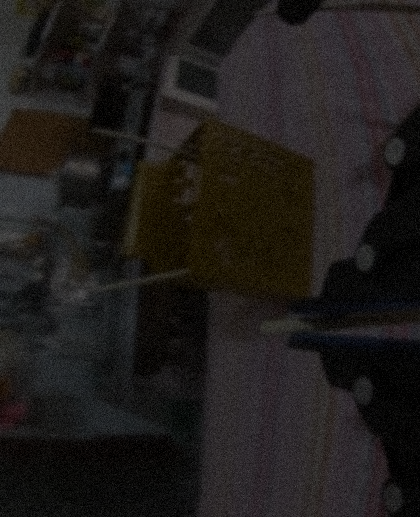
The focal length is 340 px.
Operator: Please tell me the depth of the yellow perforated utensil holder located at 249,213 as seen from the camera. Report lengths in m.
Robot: 0.307m.
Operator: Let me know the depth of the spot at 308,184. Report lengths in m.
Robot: 0.346m.
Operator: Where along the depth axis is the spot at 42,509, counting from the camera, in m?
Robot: 1.097m.
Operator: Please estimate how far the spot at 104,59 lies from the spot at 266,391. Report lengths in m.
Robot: 2.285m.
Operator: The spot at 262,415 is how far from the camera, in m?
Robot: 0.337m.
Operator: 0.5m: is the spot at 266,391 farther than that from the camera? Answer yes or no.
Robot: No.
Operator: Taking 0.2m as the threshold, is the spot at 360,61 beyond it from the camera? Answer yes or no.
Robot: Yes.
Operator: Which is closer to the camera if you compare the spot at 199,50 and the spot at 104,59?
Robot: The spot at 199,50.
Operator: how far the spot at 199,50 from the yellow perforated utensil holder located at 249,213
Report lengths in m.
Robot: 1.480m.
